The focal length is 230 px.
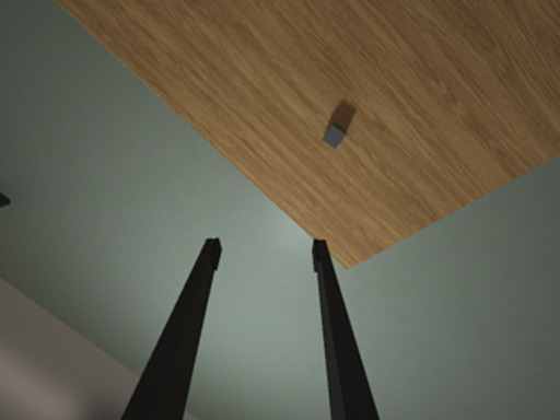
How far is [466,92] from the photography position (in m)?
0.339

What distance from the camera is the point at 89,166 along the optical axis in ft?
5.105

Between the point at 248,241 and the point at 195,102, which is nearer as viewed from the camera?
the point at 195,102

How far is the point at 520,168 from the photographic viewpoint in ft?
1.195

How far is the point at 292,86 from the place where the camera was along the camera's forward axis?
0.404m

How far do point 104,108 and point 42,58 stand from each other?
40.1 cm

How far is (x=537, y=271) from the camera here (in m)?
1.024

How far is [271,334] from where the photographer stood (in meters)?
1.875

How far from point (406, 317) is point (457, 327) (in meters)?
0.259

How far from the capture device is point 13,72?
53.43 inches

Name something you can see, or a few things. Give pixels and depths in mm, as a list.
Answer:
- block [335,135]: 393 mm

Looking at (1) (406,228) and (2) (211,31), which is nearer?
(2) (211,31)

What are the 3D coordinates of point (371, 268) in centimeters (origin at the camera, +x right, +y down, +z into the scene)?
(50.3, 32.3, 127.8)

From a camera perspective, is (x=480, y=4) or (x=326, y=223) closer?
(x=480, y=4)

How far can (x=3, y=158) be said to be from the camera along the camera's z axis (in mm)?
1795

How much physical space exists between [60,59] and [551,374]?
3132 millimetres

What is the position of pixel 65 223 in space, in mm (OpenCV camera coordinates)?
(-1848, 118, 1993)

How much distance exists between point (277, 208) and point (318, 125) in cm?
86.5
